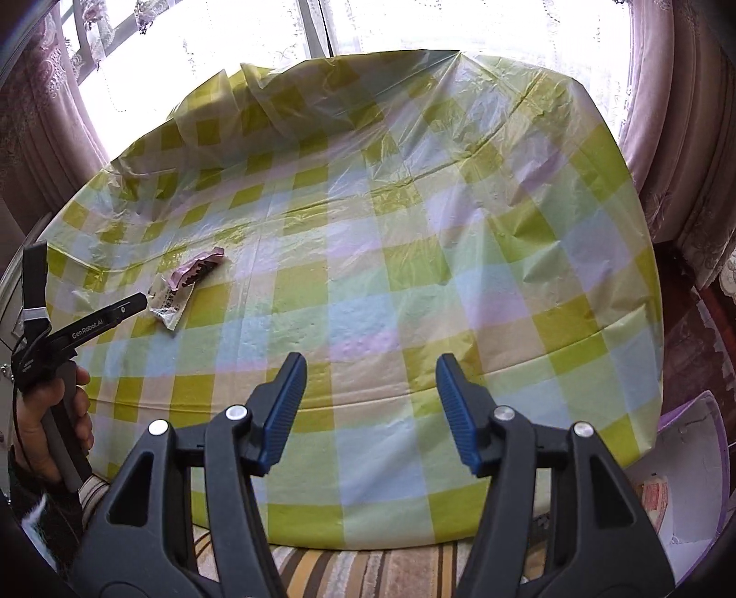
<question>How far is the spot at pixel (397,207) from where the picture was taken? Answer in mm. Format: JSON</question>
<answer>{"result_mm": 314}</answer>
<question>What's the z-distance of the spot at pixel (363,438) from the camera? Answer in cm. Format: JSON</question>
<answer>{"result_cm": 17.4}</answer>
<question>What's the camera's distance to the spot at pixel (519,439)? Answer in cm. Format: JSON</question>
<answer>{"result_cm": 6.3}</answer>
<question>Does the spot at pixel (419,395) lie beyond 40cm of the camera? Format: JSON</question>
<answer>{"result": false}</answer>
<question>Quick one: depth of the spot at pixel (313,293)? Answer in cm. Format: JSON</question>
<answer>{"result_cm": 26.0}</answer>
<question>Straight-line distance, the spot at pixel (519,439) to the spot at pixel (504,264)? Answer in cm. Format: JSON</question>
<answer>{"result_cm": 20.2}</answer>
